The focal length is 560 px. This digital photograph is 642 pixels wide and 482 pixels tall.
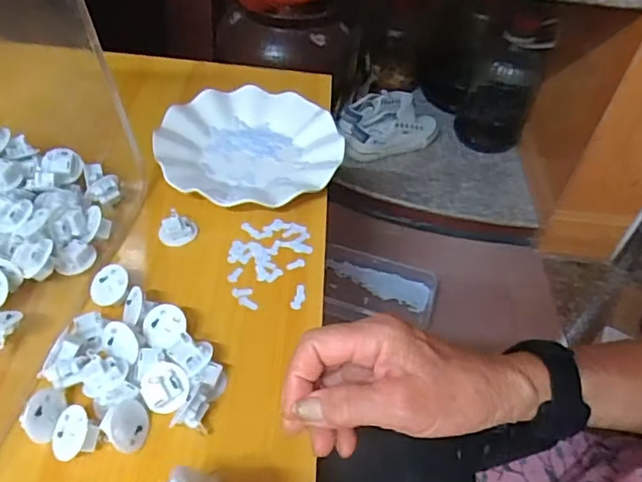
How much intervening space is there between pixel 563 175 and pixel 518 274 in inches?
10.16

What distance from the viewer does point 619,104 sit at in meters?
0.942

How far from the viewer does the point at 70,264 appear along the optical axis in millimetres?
447

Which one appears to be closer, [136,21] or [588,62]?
[588,62]

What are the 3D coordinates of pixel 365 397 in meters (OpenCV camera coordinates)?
(0.024, 0.085, 0.306)

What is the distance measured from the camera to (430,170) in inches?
52.51

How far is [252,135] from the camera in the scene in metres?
0.604

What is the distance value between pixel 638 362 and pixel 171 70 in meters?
0.591

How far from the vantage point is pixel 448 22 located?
53.27 inches

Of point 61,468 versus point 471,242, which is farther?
point 471,242

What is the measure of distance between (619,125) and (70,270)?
3.003 ft

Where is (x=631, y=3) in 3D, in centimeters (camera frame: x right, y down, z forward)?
(47.2, -36.1, 85.7)

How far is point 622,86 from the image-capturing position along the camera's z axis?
0.914 metres

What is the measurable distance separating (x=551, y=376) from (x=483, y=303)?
37.70 inches

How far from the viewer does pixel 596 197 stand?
1.107m

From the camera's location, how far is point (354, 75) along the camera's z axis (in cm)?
146.1

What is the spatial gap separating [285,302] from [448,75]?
1154 mm

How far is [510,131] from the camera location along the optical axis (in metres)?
1.343

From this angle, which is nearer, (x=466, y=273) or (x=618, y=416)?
(x=618, y=416)

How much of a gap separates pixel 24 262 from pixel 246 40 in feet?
3.183

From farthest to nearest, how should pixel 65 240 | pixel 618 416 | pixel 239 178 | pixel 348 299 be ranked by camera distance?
pixel 348 299 > pixel 239 178 > pixel 65 240 > pixel 618 416

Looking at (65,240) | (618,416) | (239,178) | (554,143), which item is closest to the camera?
(618,416)

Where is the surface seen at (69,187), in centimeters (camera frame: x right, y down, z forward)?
(-22.2, -4.7, 49.8)
